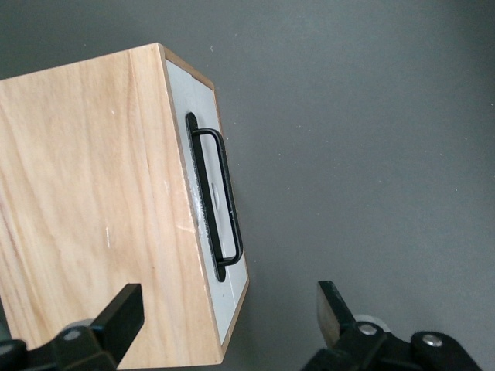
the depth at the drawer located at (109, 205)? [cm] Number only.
31.9
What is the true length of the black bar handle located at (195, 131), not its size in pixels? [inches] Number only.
6.6
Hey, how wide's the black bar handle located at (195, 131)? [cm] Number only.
3.6
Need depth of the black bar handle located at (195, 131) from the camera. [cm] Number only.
34.1
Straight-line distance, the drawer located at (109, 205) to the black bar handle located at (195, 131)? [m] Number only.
0.123
